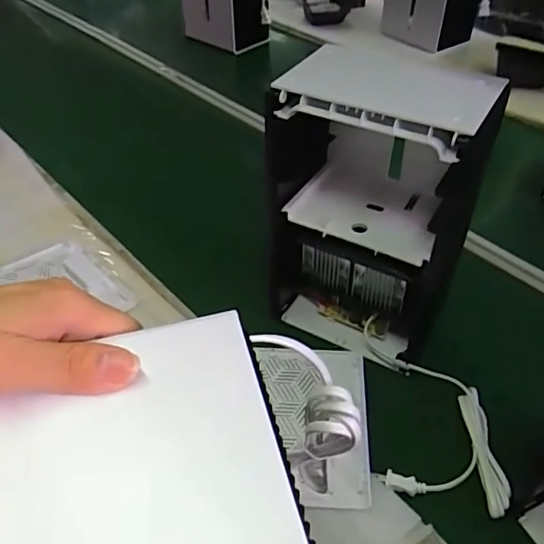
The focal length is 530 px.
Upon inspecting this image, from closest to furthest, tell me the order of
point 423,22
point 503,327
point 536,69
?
point 503,327 < point 536,69 < point 423,22

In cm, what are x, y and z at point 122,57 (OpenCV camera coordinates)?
(-41.9, -59.9, 148.2)

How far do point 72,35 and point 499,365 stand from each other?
5.212ft

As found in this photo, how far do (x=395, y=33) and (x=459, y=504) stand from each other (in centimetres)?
133.0

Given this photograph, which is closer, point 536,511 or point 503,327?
point 536,511

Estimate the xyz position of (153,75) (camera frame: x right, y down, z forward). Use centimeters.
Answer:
(-31.1, -51.6, 139.1)

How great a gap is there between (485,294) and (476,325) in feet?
0.205

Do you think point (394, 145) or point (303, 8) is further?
point (303, 8)

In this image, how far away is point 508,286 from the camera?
0.821 meters

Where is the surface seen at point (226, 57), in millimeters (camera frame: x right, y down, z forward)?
(-134, -631, 1554)

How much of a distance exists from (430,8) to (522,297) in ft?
3.008

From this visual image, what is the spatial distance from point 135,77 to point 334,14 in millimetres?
626

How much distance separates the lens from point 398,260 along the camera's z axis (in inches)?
22.95

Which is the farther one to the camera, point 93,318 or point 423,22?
point 423,22

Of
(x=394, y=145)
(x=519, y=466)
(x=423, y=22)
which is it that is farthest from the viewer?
(x=423, y=22)

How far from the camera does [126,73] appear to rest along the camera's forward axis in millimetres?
1512

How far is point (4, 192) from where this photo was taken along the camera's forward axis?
0.999m

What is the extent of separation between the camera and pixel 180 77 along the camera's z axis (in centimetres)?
136.7

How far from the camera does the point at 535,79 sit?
1.231m

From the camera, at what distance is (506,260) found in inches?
32.73

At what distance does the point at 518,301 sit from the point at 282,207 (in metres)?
0.425

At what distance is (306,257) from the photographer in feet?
2.312

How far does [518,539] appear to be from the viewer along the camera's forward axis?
21.27 inches
